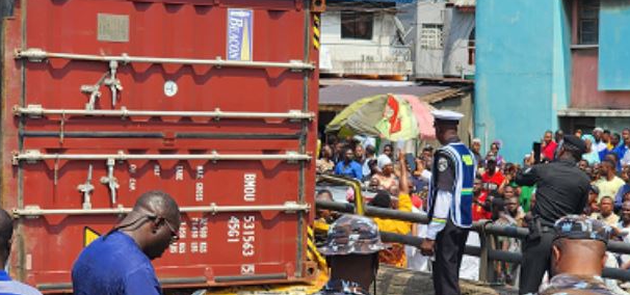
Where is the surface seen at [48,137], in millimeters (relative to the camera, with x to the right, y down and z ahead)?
(-1971, -73, 9853)

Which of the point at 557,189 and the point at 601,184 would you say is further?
the point at 601,184

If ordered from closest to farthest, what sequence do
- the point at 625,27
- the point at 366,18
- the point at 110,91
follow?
the point at 110,91, the point at 625,27, the point at 366,18

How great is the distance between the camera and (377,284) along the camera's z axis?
39.0 ft

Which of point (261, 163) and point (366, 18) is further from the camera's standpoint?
point (366, 18)

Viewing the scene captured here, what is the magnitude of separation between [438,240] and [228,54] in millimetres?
2182

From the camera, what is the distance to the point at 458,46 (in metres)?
48.8

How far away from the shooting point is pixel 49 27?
386 inches

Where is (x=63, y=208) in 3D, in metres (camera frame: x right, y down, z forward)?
(-1.88, 0.45, 9.95)

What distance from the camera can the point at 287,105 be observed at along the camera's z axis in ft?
35.0

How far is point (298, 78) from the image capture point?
1070cm

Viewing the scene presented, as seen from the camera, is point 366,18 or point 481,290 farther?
point 366,18

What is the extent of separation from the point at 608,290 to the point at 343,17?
41.4 m

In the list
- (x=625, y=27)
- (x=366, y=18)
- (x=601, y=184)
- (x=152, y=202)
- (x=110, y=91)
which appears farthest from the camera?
(x=366, y=18)

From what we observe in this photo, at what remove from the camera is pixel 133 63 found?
33.1 feet

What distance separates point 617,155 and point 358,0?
679 inches

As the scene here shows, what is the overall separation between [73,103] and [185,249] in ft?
4.81

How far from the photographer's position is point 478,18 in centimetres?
3326

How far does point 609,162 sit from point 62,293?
9892mm

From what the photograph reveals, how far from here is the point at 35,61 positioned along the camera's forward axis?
975 cm

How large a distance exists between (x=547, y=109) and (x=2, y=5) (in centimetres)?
2304

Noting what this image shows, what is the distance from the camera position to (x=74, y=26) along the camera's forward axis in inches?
388

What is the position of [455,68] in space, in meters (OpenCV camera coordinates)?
(5.13, -2.90, 48.84)
